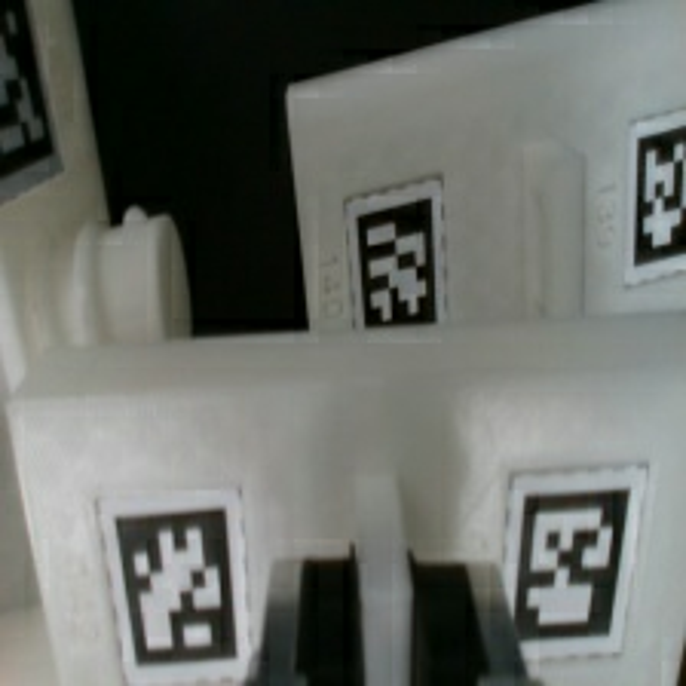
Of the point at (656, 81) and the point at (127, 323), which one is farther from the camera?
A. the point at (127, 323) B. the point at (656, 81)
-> B. the point at (656, 81)
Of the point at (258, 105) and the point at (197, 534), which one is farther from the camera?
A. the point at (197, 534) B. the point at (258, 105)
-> B. the point at (258, 105)
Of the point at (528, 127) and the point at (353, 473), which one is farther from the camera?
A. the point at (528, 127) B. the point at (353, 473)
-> A. the point at (528, 127)
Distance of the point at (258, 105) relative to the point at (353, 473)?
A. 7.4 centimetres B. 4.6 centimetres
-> A. 7.4 centimetres
